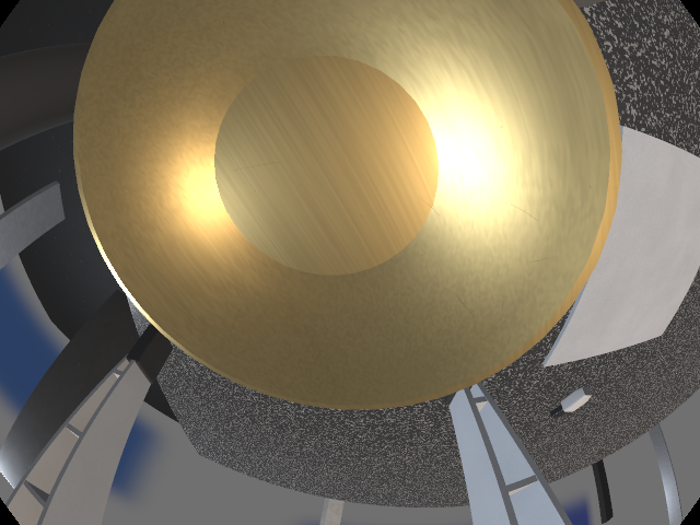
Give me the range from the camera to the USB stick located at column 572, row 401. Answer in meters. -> Depth: 0.108 m.
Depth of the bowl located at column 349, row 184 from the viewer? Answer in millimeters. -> 63 mm, roughly.
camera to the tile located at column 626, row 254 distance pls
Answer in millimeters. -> That's 59 mm.
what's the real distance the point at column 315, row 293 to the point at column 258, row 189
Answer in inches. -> Best guess: 1.4 in.
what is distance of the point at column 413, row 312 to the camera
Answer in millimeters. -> Close to 70 mm.
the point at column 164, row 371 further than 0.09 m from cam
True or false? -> true
